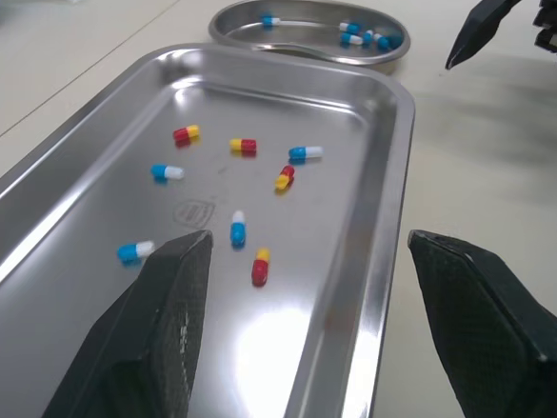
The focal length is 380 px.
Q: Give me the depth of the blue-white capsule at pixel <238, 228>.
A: about 0.205 meters
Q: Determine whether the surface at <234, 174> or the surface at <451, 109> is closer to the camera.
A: the surface at <234, 174>
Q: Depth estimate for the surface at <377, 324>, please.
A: about 0.150 meters
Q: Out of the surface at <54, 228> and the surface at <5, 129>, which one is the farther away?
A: the surface at <5, 129>
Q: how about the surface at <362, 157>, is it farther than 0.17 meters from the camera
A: yes
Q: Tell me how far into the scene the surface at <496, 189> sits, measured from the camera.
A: about 0.230 meters
